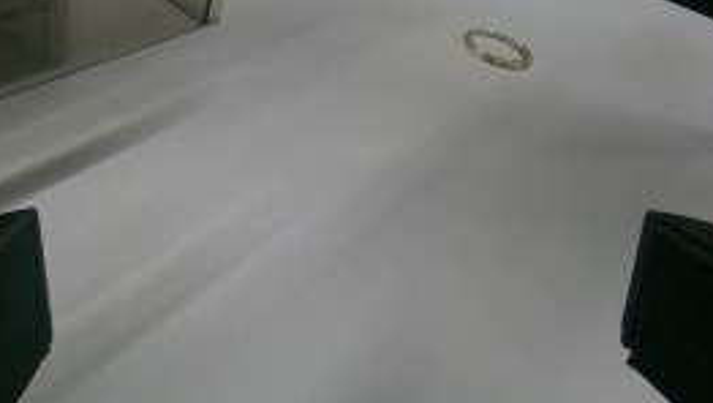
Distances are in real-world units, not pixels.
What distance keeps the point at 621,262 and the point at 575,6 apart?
0.942 feet

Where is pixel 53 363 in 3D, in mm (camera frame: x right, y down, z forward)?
(-84, 45, 154)

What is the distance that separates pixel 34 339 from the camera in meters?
0.077

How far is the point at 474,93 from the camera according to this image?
0.332 meters

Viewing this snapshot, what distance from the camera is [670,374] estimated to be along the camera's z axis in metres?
0.080

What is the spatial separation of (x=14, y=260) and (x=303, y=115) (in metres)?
0.209

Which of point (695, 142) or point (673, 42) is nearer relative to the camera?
point (695, 142)

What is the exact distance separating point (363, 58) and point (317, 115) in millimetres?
68

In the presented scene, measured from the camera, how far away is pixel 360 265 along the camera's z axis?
0.709 feet

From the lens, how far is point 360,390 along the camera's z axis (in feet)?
0.587

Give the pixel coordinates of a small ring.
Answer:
(496, 50)

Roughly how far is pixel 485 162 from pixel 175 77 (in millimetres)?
151

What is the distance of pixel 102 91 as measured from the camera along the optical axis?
0.803 ft

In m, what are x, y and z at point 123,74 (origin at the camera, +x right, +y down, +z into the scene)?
(-0.106, -0.058, 0.257)

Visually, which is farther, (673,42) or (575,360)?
(673,42)

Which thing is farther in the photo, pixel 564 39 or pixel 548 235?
pixel 564 39

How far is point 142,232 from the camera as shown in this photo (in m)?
0.196

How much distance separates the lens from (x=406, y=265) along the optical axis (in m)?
0.223
